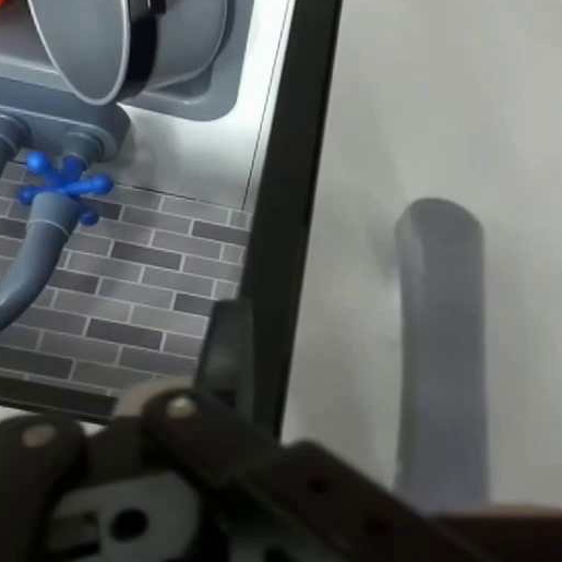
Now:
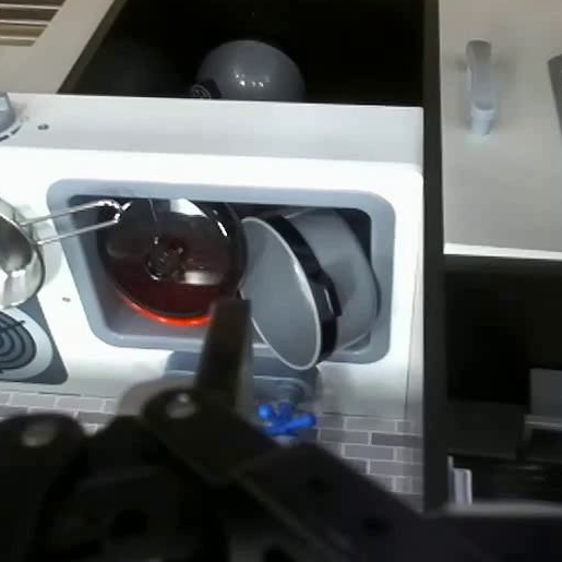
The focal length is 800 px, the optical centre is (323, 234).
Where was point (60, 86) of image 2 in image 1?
out of view
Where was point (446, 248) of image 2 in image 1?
out of view
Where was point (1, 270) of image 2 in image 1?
out of view
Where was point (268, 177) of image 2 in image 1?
out of view
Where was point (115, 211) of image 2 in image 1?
out of view
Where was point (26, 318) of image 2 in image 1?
out of view
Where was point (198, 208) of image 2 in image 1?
out of view
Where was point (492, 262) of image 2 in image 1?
out of view
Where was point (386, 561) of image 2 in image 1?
on the gripper
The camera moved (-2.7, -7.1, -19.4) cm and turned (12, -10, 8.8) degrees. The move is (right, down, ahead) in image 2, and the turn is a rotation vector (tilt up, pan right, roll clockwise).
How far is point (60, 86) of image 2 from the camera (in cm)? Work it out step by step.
In image 1: out of view, so can't triangulate
Depth ≈ 66.6 cm
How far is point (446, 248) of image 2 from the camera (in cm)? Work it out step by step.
In image 1: out of view, so can't triangulate
Depth ≈ 48.8 cm
